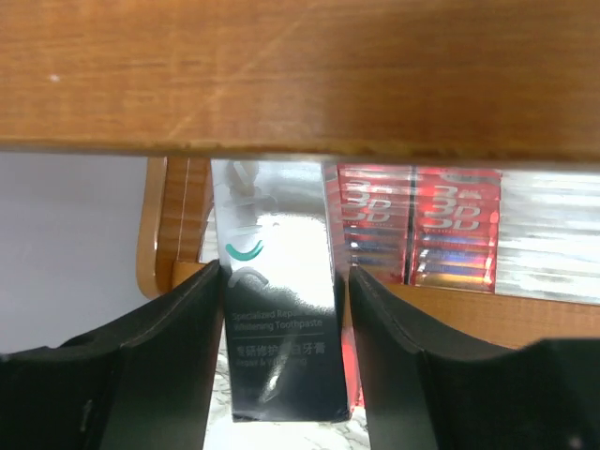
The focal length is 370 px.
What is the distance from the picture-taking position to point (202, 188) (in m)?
0.198

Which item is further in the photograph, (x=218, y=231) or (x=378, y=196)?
(x=378, y=196)

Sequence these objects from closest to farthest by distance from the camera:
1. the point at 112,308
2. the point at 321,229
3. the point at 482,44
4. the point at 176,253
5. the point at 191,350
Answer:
the point at 482,44 < the point at 191,350 < the point at 321,229 < the point at 176,253 < the point at 112,308

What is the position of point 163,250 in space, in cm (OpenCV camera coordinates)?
(-6.6, 1.0, 17.4)

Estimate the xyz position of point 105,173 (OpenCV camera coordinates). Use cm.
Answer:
(-14.6, -4.1, 27.1)

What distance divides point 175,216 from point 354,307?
0.103 meters

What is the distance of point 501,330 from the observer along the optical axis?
149 mm

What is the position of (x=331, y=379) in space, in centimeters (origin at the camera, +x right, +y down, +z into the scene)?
(1.0, 5.1, 12.4)

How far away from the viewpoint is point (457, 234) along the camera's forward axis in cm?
24.5

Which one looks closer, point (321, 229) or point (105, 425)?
point (105, 425)

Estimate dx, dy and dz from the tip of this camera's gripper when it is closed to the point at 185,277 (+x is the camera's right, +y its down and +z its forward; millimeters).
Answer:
(-51, 5, 31)

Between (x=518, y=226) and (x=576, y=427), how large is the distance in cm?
30.3

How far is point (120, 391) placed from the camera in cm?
6.1

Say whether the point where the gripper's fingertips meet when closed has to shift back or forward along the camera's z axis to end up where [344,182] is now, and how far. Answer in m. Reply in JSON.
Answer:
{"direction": "forward", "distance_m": 0.117}

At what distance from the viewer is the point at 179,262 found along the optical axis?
18.2 centimetres

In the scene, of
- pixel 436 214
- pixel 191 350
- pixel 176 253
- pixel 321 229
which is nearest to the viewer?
pixel 191 350

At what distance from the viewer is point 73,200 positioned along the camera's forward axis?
0.810 ft

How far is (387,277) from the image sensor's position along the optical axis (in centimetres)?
25.3

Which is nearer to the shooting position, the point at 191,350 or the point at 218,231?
the point at 191,350

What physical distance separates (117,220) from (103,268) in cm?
3.9

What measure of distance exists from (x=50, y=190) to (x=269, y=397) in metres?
0.198

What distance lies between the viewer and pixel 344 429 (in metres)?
0.314

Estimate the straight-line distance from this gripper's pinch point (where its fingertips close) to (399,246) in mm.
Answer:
127

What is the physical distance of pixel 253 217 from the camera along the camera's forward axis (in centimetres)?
13.3

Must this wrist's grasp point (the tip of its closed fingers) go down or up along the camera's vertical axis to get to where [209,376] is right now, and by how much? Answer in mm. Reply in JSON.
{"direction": "down", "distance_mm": 28}

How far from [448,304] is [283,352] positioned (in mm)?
74
